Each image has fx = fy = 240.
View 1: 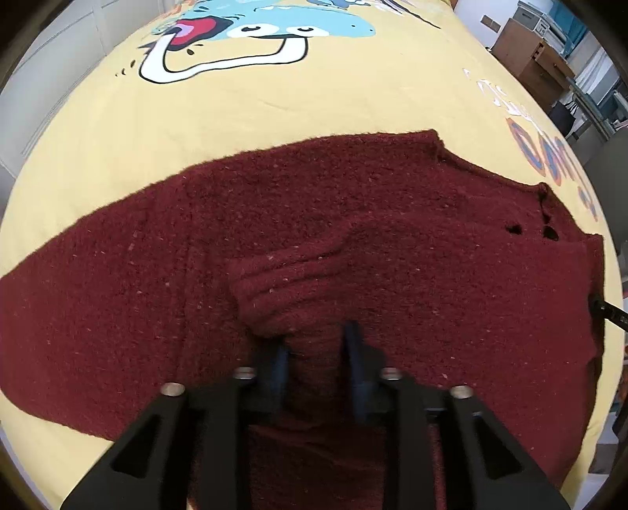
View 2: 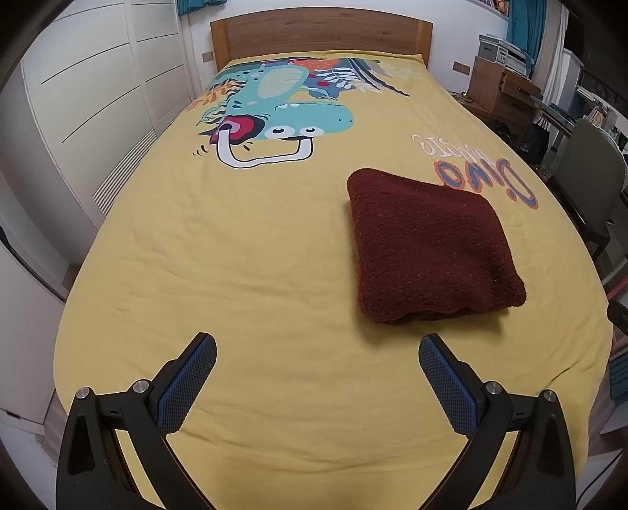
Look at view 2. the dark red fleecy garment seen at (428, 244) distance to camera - 289 mm
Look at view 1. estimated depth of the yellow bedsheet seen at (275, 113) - 147 mm
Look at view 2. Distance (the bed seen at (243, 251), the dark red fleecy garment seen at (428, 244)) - 272 mm
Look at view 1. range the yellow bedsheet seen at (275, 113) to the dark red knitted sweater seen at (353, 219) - 105 mm
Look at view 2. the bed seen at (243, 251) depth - 371 mm
